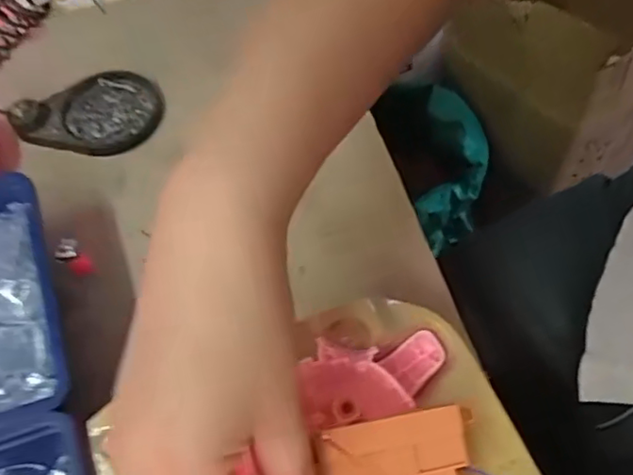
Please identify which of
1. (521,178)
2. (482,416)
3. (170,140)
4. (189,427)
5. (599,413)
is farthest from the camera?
(521,178)

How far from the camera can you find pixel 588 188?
471 mm

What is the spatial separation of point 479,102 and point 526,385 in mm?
521

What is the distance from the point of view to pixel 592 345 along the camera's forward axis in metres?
0.350

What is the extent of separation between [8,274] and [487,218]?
2.320 feet

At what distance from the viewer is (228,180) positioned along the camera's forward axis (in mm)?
223

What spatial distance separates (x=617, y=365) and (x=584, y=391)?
0.030 metres

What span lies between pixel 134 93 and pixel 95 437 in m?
0.257

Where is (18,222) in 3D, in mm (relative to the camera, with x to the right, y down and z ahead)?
(-160, -7, 348)

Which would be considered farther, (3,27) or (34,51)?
(34,51)

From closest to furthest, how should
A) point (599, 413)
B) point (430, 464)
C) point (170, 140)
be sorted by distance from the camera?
point (430, 464)
point (599, 413)
point (170, 140)

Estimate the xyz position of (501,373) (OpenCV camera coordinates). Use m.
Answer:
(0.124, 0.091, 0.386)

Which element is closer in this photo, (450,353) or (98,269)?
(450,353)

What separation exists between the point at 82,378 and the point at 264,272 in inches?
6.78

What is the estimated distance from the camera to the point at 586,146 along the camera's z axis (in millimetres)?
784

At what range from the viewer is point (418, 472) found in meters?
0.231

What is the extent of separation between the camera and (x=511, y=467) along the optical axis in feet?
0.864

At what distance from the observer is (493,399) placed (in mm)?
281

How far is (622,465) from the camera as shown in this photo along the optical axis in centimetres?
32.9

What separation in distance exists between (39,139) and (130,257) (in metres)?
0.120

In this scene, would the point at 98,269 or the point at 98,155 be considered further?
the point at 98,155

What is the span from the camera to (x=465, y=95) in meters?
0.804

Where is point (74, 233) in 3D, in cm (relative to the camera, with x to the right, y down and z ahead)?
(-15.1, -0.2, 39.9)
